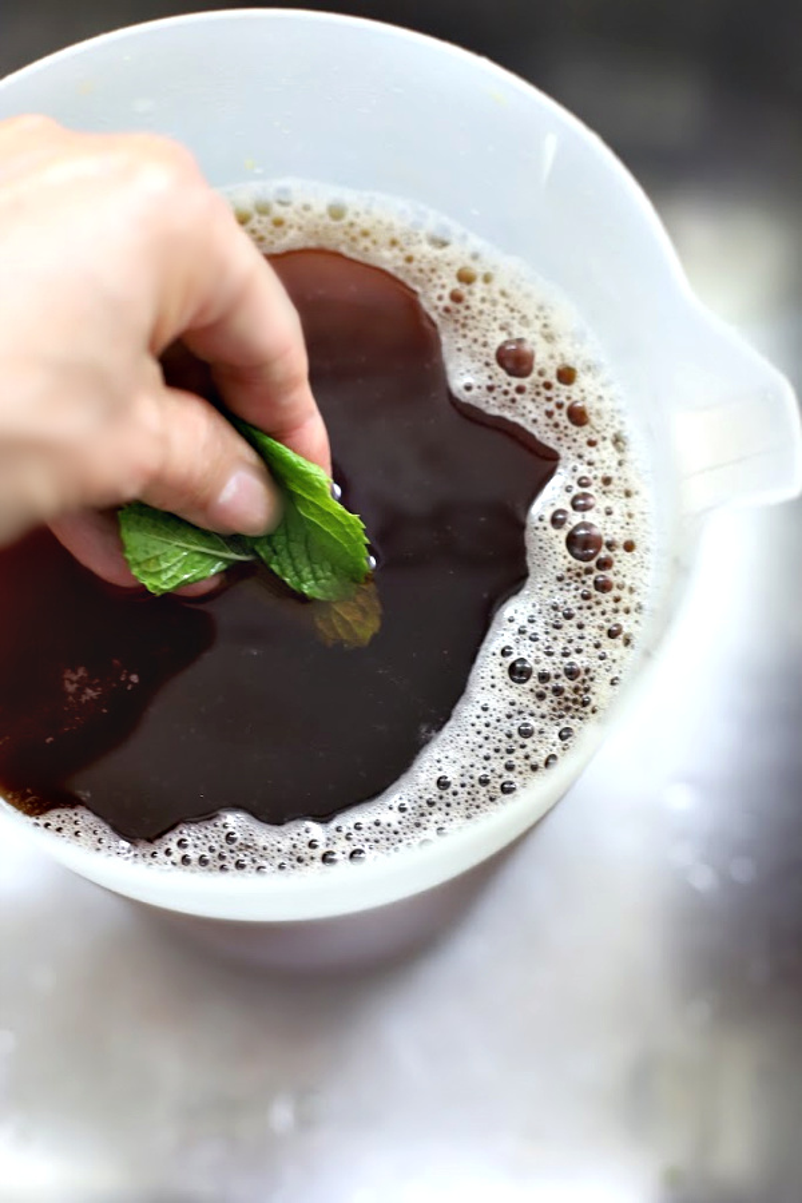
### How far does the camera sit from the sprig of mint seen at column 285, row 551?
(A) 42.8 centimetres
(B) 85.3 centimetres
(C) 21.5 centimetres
(A) 42.8 centimetres

